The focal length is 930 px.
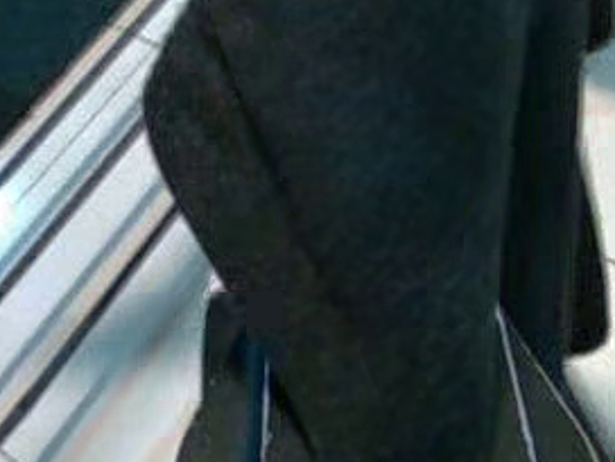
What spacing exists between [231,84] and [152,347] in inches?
37.09

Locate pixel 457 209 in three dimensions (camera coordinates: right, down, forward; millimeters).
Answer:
(11, -2, 65)

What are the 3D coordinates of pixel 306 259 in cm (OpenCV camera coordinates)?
(0.0, 0.2, 6.5)

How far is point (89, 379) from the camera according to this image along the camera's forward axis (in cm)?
97.6

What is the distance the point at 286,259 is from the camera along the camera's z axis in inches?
2.58

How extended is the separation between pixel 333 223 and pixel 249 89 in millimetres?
11

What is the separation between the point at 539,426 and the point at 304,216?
24 millimetres

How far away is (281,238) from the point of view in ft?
0.215

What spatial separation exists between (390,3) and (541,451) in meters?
0.034

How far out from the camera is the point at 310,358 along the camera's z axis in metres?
0.067

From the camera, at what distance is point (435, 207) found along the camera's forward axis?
0.210 feet

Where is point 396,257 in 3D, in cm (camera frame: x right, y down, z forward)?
(0.6, 0.2, 6.4)

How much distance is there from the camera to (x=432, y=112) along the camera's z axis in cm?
6.3

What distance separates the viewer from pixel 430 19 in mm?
62

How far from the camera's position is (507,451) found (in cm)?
6.9

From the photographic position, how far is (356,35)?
0.202ft

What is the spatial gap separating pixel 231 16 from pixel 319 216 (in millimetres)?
16

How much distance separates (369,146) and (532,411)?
2.5 centimetres
